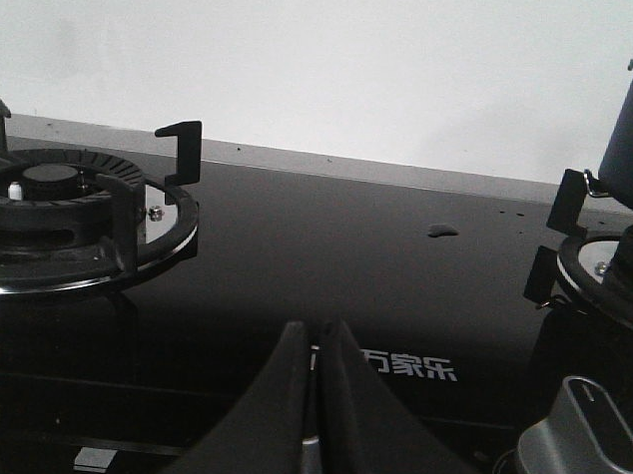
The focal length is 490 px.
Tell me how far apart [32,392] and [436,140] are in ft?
1.531

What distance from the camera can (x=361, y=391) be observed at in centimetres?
8.4

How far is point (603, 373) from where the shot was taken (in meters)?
0.256

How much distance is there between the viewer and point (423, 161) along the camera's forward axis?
56.7 cm

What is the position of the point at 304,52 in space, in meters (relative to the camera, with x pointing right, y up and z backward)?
(-0.013, 0.195, -0.515)

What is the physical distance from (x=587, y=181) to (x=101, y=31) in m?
0.475

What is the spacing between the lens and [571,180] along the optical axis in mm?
373

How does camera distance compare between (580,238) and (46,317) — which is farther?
(580,238)

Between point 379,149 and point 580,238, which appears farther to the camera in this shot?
point 379,149

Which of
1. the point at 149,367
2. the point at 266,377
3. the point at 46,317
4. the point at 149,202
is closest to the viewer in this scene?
the point at 266,377

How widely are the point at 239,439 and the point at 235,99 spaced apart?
50.5 cm

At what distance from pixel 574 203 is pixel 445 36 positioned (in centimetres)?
23.3

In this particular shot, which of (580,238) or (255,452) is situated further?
(580,238)

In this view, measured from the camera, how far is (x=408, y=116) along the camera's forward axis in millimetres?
544

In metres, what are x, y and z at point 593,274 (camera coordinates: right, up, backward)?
(0.187, -0.025, -0.336)

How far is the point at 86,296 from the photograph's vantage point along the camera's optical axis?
0.264 metres

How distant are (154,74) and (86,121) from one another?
0.096 metres

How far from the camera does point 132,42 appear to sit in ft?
1.669

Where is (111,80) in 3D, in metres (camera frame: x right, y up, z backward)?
(-0.220, 0.168, -0.526)

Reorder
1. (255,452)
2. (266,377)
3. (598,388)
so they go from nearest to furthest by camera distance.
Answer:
(255,452) → (266,377) → (598,388)

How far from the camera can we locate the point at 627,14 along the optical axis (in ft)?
1.643

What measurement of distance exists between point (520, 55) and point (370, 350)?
1.345 ft

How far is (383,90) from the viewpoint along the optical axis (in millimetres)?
532
